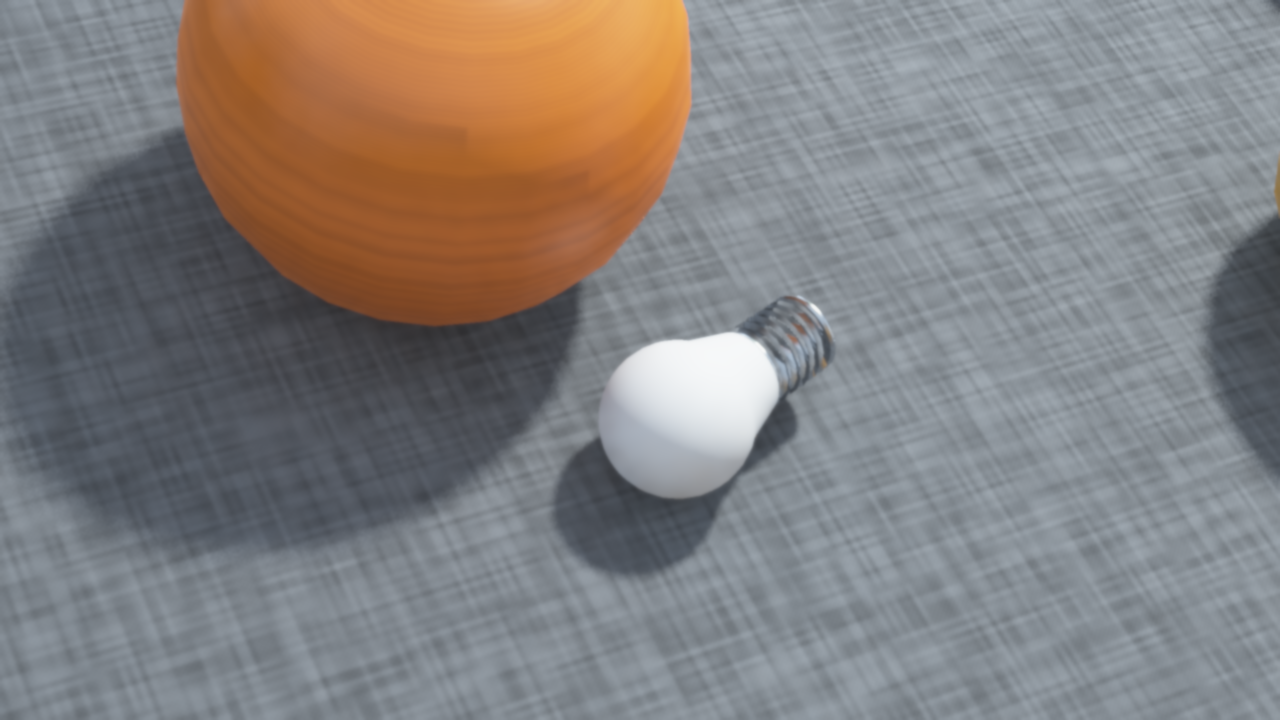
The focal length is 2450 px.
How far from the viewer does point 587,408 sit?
15.40 inches

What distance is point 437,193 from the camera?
1.138ft

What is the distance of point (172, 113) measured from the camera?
1.359 feet

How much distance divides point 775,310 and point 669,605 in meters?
0.051

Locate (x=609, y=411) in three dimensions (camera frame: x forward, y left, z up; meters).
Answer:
(0.371, 0.005, -0.008)

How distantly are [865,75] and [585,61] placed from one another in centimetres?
11.1

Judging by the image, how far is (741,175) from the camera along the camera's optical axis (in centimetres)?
42.8

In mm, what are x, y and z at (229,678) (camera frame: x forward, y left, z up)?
(350, 59, -46)

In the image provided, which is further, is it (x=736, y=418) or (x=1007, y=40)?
(x=1007, y=40)

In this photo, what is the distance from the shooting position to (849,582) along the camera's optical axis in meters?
0.379

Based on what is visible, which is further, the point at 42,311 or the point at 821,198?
the point at 821,198

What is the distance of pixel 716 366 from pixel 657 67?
0.046 m

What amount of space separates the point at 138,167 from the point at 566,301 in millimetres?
74

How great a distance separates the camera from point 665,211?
0.420 meters

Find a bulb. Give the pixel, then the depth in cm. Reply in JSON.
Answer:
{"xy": [708, 398], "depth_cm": 36.7}

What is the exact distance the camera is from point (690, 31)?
0.448 m

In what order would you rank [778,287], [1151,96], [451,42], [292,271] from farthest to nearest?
[1151,96] > [778,287] > [292,271] > [451,42]

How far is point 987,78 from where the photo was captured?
1.490 ft
